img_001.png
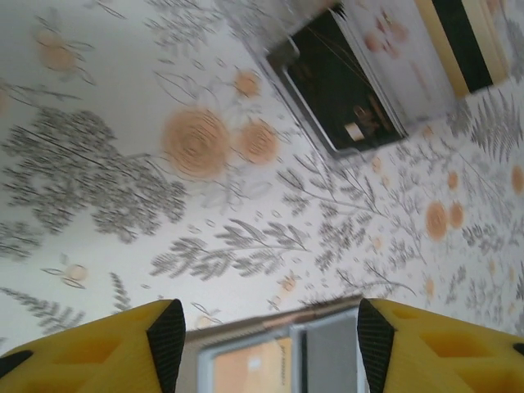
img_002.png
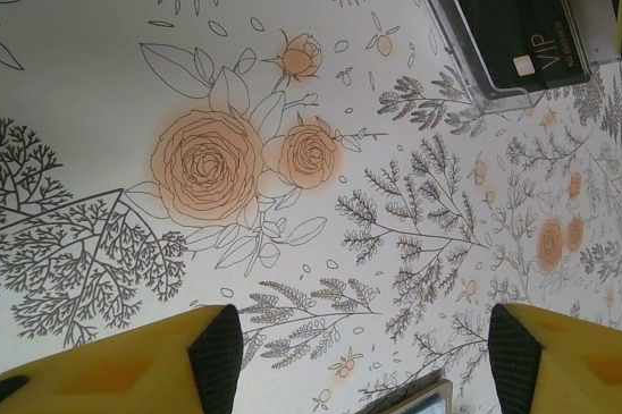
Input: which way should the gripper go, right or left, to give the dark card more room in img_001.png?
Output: left
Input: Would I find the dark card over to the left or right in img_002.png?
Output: right
